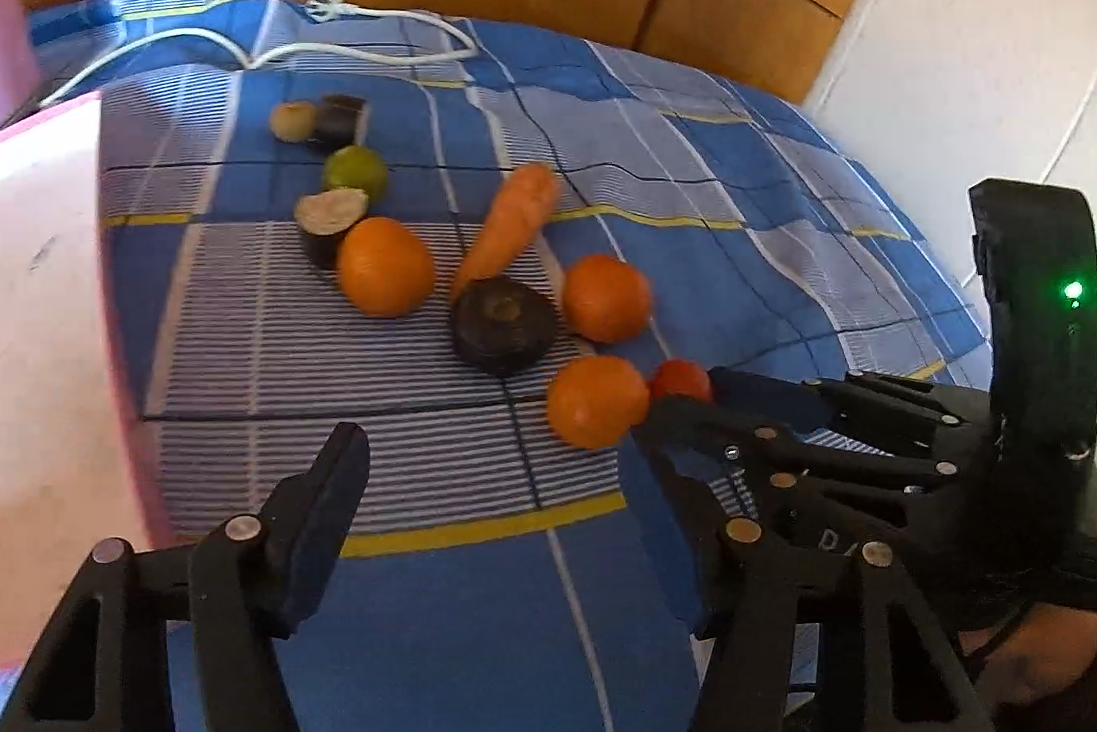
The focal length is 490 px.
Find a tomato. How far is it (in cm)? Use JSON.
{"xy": [676, 377], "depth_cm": 17.9}
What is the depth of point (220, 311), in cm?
17.4
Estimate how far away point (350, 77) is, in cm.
30.4
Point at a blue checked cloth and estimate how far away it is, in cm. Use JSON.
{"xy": [495, 628], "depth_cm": 12.3}
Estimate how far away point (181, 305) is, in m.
0.17
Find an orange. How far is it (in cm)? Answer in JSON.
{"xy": [597, 399], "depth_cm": 16.0}
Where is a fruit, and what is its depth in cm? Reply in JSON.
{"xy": [606, 294], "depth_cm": 19.3}
